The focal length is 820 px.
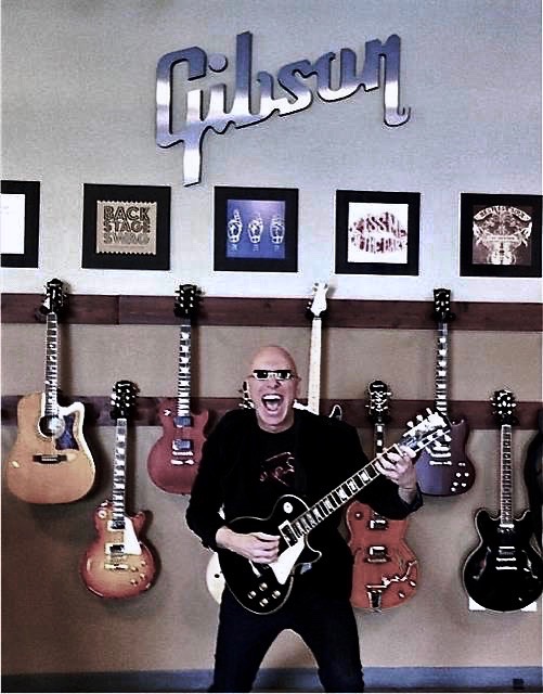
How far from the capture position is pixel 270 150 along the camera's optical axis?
329 centimetres

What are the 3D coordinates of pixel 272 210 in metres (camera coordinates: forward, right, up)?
(3.29, 0.00, 0.54)

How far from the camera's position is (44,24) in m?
3.25

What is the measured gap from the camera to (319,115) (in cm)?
331

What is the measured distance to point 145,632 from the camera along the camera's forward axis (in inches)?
127

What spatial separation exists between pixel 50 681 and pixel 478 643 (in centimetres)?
170

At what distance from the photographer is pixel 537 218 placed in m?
3.38

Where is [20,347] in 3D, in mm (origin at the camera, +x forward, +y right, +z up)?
(3238, -990, -2)

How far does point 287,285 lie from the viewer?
329 cm

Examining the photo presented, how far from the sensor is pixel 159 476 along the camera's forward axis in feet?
10.4

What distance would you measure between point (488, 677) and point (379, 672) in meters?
0.44

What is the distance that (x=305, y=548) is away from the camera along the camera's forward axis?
2.47 m

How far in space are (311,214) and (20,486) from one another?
155 cm

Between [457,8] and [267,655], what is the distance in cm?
271

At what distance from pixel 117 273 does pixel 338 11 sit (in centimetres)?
138

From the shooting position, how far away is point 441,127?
11.0ft

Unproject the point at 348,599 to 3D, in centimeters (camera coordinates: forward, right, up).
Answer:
(251, 23, -77)

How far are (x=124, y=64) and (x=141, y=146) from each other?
334 millimetres
